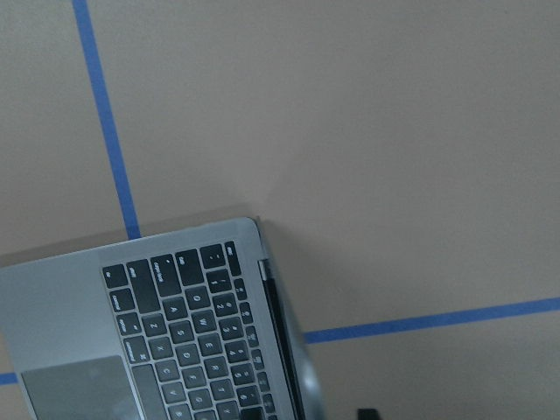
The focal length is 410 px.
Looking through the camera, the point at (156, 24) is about 27.8 centimeters away.
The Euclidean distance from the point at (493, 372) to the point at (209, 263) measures 23.1 centimeters.
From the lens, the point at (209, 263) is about 29.1 centimeters away.
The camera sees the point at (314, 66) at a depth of 27.7 centimeters.
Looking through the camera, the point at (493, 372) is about 30.9 centimeters away.
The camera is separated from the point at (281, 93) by 28.1 centimeters.
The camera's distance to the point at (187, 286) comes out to 29.4 centimeters.
